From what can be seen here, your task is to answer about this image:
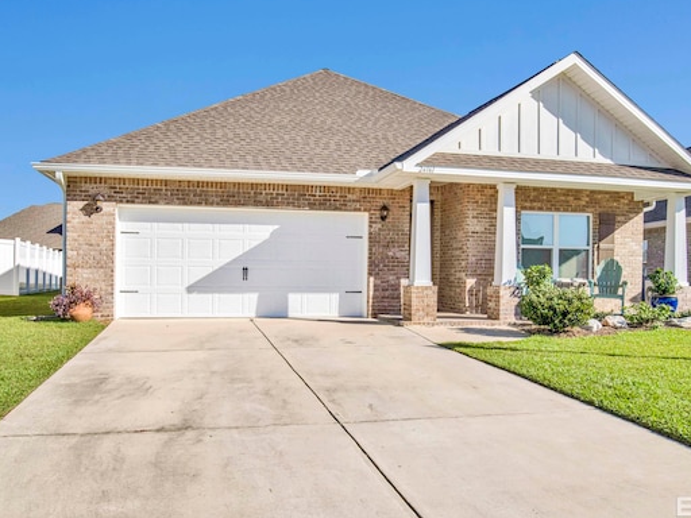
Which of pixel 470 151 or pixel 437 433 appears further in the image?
pixel 470 151

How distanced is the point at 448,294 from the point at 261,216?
4639 mm

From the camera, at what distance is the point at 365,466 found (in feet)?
11.2

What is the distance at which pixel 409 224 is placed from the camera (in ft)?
39.0

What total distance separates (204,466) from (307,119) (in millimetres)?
11149

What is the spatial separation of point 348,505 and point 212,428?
1.63m

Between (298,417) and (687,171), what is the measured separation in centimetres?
1119

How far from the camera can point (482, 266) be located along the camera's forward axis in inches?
462

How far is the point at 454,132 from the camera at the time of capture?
34.4ft

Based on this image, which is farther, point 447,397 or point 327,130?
point 327,130

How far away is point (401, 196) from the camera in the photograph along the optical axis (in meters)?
11.8

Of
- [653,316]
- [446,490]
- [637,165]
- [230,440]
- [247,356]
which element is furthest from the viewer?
[637,165]

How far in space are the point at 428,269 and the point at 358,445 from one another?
687 centimetres

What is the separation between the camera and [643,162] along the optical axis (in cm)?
1181

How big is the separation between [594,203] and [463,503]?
11.1m

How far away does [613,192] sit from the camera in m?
12.5

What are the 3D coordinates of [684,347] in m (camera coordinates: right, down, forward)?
(4.96, 1.29, 7.86)

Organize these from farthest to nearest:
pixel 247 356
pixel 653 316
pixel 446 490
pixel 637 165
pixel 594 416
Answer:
pixel 637 165
pixel 653 316
pixel 247 356
pixel 594 416
pixel 446 490

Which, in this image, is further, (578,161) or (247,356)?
(578,161)

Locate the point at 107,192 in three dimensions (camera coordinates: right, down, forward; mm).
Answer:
(-4758, -1334, 10561)

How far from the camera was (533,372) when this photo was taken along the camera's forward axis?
19.9ft

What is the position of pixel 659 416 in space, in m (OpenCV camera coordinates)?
(2.58, 1.30, 4.42)

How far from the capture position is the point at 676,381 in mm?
5642
